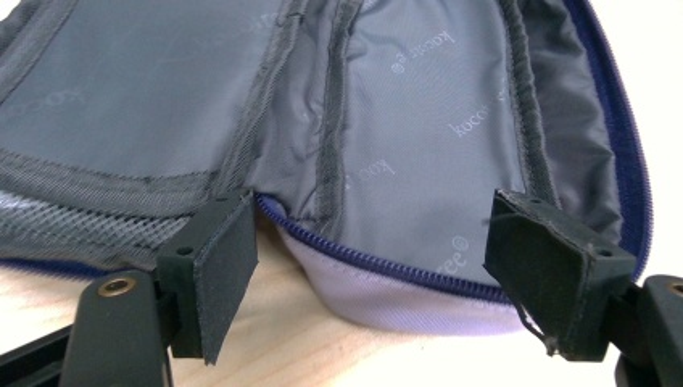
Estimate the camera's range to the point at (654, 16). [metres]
0.319 metres
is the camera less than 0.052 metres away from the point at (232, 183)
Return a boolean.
False
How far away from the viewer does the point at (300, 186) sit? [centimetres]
13.5 centimetres
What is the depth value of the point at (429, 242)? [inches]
5.7 inches
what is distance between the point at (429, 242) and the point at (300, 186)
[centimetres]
5.8 centimetres
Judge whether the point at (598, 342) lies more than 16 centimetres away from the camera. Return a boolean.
False
